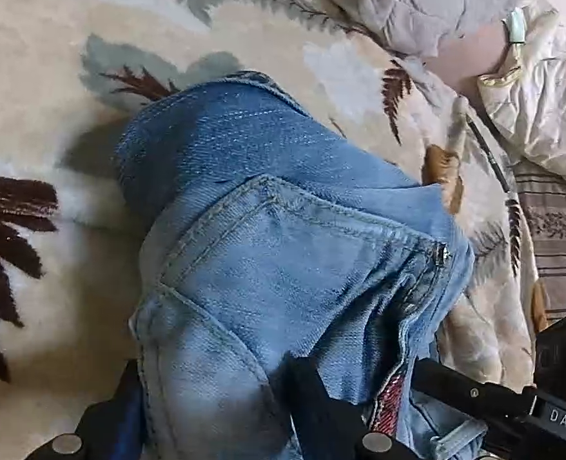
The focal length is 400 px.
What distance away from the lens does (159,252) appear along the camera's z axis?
11.5 centimetres

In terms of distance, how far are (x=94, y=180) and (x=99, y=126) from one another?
0.029 meters

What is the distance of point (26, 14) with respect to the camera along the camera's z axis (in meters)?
0.149

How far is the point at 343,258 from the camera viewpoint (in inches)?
5.30

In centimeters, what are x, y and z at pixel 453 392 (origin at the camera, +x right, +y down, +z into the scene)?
(9.8, 8.6, 19.2)

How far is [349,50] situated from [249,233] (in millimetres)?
320

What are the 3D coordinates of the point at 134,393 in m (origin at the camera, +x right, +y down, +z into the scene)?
(-0.039, 0.043, 0.093)

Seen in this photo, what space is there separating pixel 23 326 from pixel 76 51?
136mm

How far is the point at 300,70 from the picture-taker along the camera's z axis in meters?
0.295

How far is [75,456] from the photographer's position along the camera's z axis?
0.063 meters

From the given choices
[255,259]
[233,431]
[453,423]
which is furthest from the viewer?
[453,423]

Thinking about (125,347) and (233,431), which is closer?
(233,431)

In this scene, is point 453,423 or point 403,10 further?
point 403,10

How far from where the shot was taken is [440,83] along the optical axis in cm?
60.5

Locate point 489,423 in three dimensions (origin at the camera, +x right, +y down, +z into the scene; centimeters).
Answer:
(12.4, 10.5, 18.7)

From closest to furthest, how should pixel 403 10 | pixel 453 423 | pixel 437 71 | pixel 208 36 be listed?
1. pixel 453 423
2. pixel 208 36
3. pixel 403 10
4. pixel 437 71

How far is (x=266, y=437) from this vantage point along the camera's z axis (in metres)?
0.101

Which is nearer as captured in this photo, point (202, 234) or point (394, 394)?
point (202, 234)

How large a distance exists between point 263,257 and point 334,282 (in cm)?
2.8

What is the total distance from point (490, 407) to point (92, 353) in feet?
0.659

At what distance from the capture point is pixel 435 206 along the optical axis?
17.4cm

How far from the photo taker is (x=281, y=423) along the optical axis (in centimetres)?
10.5

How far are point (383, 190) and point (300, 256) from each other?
0.050 m
